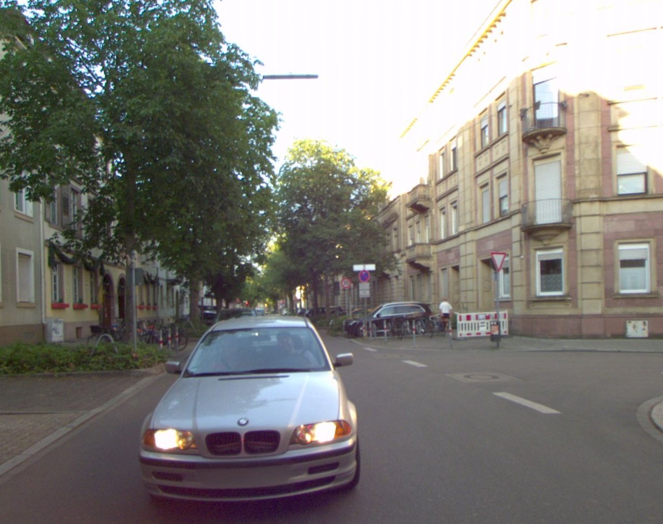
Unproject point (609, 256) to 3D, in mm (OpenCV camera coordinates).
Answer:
(10121, -130, 18168)

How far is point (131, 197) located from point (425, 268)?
2150cm

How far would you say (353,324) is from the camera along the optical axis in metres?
23.7

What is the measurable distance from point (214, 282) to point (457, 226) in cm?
1828

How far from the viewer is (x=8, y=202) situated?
17.6 metres

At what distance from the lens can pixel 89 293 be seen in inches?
993

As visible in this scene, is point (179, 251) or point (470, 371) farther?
point (179, 251)

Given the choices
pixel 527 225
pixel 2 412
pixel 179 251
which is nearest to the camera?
pixel 2 412

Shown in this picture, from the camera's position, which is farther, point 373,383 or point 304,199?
point 304,199

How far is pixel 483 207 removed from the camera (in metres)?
24.1

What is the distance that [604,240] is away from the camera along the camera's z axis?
18225 mm

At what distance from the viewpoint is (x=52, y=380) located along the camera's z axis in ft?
34.3

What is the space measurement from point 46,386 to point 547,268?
20.7 metres

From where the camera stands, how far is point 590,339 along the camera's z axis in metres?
17.8

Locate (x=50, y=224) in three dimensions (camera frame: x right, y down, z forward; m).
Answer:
(-12.38, -1.59, 21.04)

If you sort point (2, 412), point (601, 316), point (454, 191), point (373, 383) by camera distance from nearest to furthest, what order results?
point (2, 412)
point (373, 383)
point (601, 316)
point (454, 191)

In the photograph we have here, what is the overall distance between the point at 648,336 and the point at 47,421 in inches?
740

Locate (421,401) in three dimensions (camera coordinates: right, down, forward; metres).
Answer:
(1.50, 2.34, 7.89)

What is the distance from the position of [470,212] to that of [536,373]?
14833 millimetres

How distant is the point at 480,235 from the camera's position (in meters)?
24.0

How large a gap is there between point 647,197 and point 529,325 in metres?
6.00

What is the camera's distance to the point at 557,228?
18160mm

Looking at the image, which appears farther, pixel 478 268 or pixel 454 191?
pixel 454 191
